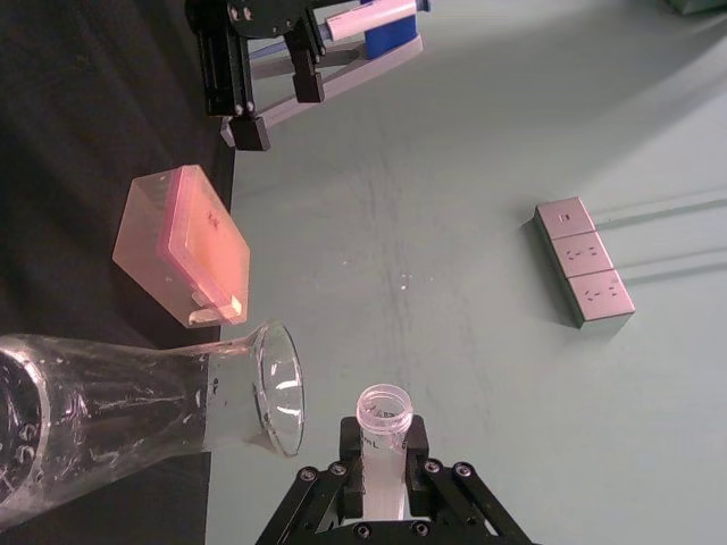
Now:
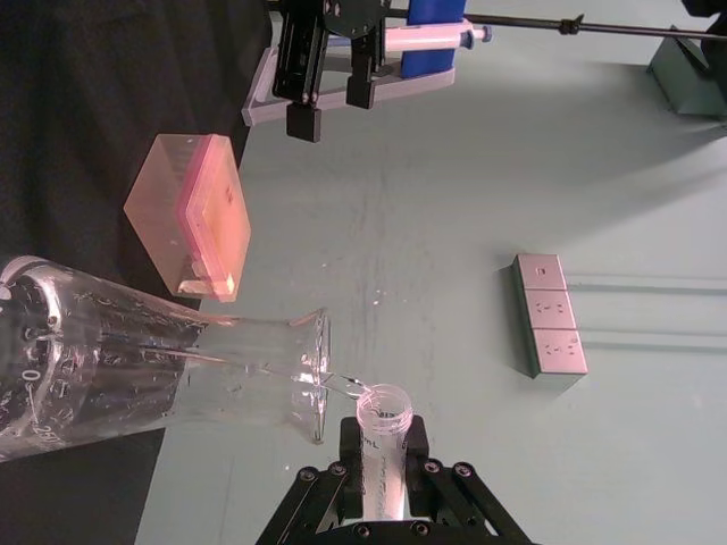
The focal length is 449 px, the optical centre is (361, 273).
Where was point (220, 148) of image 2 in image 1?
[192, 177]
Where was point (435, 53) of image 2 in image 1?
[396, 25]
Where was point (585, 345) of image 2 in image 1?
[627, 283]
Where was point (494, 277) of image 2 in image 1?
[518, 235]
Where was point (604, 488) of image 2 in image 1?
[678, 426]
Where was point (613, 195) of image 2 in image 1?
[627, 120]
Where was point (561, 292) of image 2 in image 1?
[591, 234]
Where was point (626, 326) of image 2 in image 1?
[668, 253]
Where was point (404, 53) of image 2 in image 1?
[366, 34]
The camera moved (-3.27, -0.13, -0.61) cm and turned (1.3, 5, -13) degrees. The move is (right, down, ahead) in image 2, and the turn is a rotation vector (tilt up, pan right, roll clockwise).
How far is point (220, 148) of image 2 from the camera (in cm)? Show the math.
In image 1: (192, 177)
Lens distortion: small
With the camera's turn undone = (192, 177) rotated by (-1.3, -5, 13) degrees = (173, 143)
Disparity in x = 173 - 220 = -47 px
Pixels from centre = 173 - 361 = -188 px
Depth = (focal length * move right - pixels from centre * move ahead) / disparity = (449 * (-3.27) - (-188) * (-0.61)) / (-47) = (-1468.23 - 114.68) / (-47) = -1582.91 / (-47) = 33.7 cm
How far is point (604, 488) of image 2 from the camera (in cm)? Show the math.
In image 1: (678, 426)
Lens distortion: small
With the camera's turn undone = (678, 426) rotated by (-1.3, -5, 13) degrees = (585, 490)
Disparity in x = 585 - 604 = -19 px
Pixels from centre = 585 - 361 = 224 px
Depth = (focal length * move right - pixels from centre * move ahead) / disparity = (449 * (-3.27) - 224 * (-0.61)) / (-19) = (-1468.23 - (-136.64)) / (-19) = -1331.59 / (-19) = 70.1 cm
